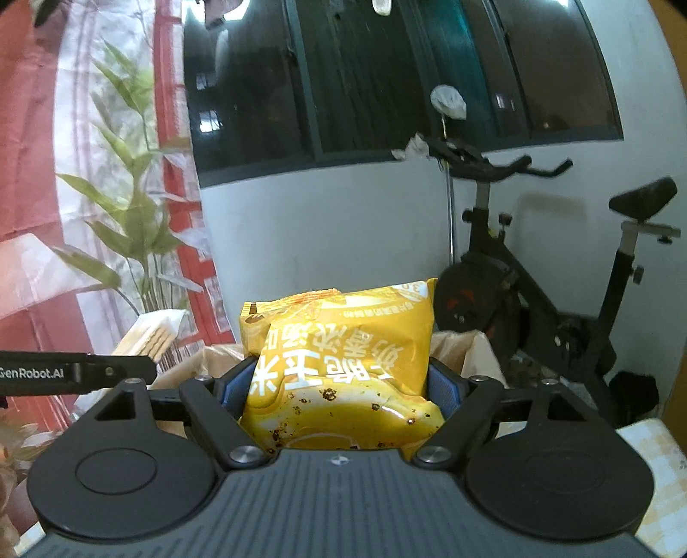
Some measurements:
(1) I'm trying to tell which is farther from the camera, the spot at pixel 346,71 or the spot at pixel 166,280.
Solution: the spot at pixel 346,71
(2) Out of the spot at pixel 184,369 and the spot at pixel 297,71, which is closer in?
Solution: the spot at pixel 184,369
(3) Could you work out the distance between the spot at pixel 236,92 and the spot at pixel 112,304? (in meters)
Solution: 1.060 m
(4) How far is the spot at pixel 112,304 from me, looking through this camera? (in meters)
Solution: 0.514 m
